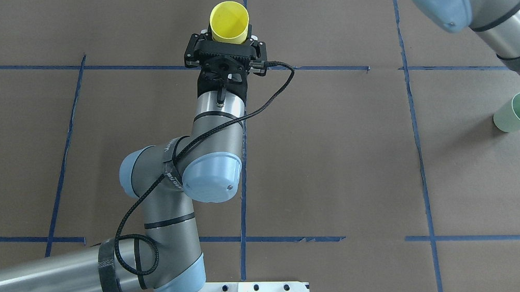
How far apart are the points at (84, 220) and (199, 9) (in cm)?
57.9
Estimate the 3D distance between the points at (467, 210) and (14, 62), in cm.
111.1
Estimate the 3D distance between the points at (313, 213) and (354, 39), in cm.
45.1
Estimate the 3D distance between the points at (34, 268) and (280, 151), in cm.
50.4
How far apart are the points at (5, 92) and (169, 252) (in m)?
0.640
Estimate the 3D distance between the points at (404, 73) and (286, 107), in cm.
30.8
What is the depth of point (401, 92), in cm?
87.8
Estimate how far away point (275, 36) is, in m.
0.933
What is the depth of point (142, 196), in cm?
52.9
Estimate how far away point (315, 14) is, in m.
0.957
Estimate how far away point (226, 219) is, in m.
0.768
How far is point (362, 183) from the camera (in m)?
0.798
